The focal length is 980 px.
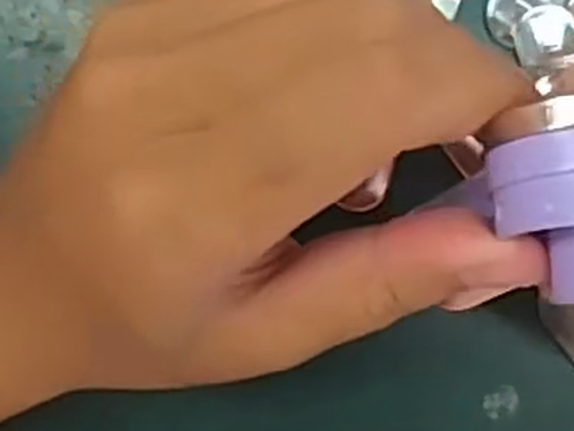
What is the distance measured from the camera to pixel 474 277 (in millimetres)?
160

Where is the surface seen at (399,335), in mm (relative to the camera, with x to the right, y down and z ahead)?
(31, 33, 277)

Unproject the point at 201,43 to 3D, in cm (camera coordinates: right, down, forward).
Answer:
(-1.4, -2.8, 16.0)

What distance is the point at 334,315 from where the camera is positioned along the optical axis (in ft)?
0.585

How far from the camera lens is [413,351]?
0.909ft

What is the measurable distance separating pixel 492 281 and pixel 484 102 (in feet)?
0.096

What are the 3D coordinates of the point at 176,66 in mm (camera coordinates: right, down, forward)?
(-18, -24, 158)

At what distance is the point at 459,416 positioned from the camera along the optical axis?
10.90 inches

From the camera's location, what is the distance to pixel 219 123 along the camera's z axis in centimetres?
15.0

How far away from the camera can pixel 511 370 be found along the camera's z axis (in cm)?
27.6

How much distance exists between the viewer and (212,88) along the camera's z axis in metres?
0.154

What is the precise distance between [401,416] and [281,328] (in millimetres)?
109

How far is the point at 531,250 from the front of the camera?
0.513 ft

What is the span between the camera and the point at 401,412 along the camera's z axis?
278 millimetres

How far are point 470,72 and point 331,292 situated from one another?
4.9 cm
